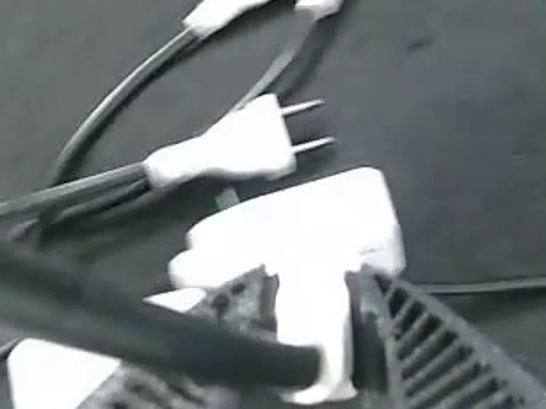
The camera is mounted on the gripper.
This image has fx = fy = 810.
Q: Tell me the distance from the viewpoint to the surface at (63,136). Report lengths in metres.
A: About 0.260 metres.
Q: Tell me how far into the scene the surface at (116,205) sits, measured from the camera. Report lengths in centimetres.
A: Roughly 24.5 centimetres.
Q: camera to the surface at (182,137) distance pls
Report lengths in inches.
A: Estimated at 10.0 inches.
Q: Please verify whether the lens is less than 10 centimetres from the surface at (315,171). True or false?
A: false
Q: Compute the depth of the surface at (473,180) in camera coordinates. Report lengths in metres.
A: 0.230 metres.
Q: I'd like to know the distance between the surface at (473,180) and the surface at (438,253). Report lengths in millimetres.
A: That's roughly 26 millimetres.
